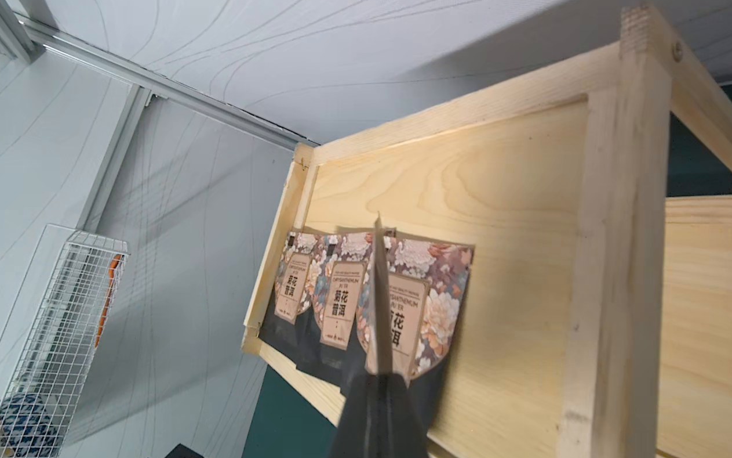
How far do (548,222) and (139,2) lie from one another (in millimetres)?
543

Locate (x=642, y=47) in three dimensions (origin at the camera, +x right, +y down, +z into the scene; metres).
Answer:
(0.091, -0.056, 0.123)

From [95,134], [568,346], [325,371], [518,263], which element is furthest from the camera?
[95,134]

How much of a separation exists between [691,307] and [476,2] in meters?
0.261

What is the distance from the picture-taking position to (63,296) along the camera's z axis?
2.158ft

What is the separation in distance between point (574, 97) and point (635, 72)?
34 mm

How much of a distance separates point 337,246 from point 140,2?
1.400 feet

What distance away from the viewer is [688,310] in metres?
0.274

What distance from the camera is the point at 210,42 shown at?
1.699 ft

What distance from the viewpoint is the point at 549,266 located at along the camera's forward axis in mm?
154

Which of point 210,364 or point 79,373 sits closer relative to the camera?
point 79,373

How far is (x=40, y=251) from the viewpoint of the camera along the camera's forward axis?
682mm

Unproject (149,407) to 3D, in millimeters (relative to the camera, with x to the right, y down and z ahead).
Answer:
(-418, 315, 794)

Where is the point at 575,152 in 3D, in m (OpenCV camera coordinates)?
(0.084, -0.029, 0.155)

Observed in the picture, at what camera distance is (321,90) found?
22.72 inches

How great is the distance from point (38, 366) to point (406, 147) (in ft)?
2.293

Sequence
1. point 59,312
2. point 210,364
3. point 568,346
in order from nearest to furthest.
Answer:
point 568,346
point 59,312
point 210,364

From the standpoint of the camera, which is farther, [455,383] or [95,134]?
[95,134]

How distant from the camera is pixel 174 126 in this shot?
775 mm

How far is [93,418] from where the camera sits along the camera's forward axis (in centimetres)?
75.2

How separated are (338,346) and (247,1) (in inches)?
13.65

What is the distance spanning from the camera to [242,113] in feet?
2.606

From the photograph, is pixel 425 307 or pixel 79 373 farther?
pixel 79 373
